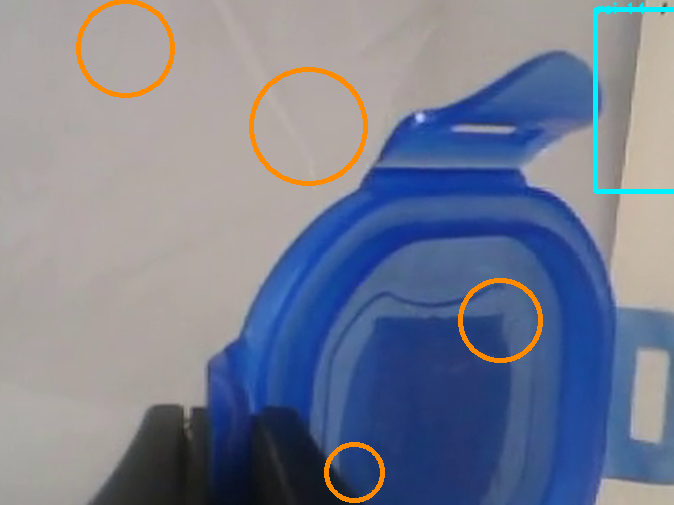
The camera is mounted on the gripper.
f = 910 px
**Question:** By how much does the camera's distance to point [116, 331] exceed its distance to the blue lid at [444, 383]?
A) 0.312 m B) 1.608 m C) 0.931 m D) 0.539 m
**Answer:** A

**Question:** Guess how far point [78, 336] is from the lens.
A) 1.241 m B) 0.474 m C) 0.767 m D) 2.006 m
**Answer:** B

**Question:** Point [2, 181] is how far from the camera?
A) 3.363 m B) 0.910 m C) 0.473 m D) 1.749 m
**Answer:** C

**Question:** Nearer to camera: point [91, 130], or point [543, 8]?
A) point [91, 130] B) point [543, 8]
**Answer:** A

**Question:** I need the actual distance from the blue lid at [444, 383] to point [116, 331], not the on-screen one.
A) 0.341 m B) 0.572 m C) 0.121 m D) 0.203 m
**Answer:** A

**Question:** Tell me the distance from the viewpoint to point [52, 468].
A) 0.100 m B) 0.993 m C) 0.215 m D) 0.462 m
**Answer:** D

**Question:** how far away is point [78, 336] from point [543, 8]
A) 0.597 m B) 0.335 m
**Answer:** B

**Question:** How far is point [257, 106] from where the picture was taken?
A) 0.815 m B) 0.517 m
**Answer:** B

